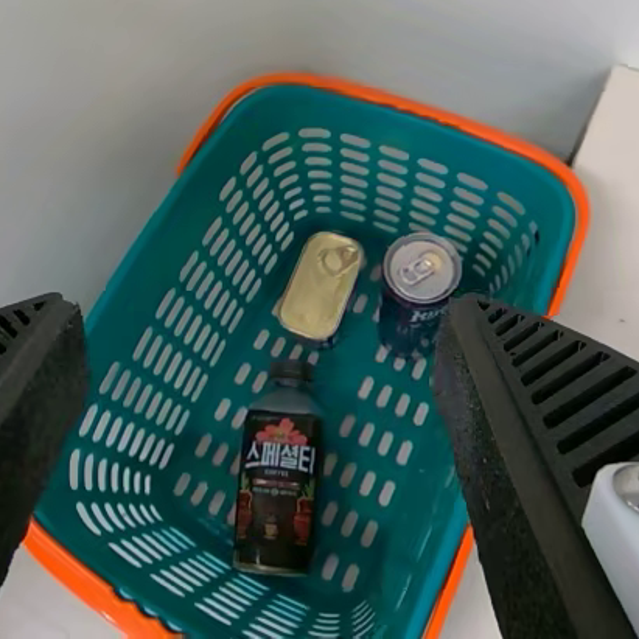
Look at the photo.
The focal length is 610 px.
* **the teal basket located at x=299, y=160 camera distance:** 53.7 cm
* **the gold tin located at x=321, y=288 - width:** 5.4 cm
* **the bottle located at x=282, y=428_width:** 6.1 cm
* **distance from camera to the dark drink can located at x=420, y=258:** 43.7 cm
